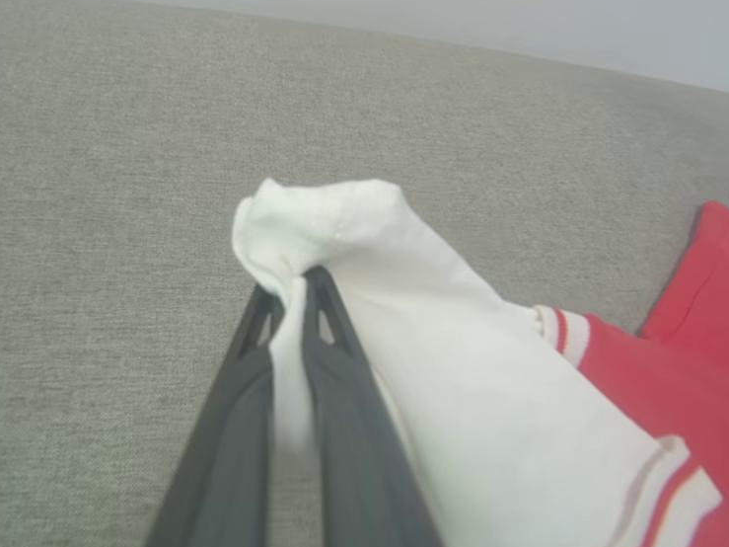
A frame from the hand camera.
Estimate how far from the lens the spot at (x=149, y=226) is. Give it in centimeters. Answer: Somewhere near 21.2 centimeters.
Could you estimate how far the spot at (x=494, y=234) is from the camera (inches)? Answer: About 10.5 inches from the camera.
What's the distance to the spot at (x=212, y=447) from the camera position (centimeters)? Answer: Its depth is about 6.4 centimeters.
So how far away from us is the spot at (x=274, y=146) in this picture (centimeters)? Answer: Its depth is about 26.4 centimeters.
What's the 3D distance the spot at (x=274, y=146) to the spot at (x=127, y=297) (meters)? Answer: It comes to 0.119 meters.
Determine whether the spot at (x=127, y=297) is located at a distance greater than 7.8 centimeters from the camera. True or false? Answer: true
